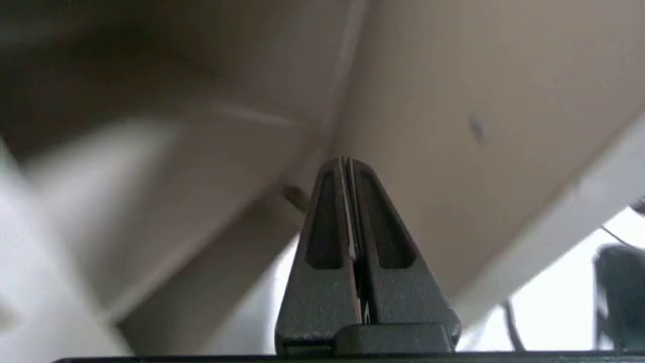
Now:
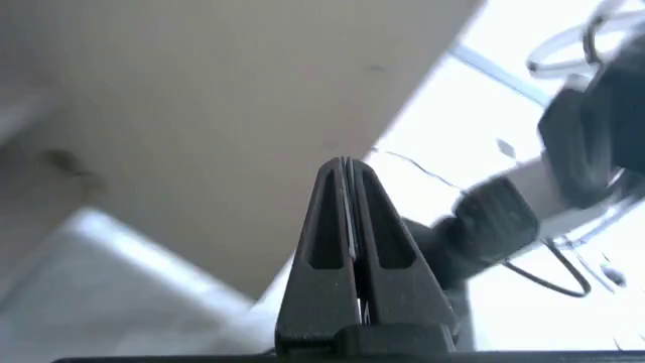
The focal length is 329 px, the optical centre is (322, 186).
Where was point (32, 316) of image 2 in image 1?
[250, 334]
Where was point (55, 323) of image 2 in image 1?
[267, 345]
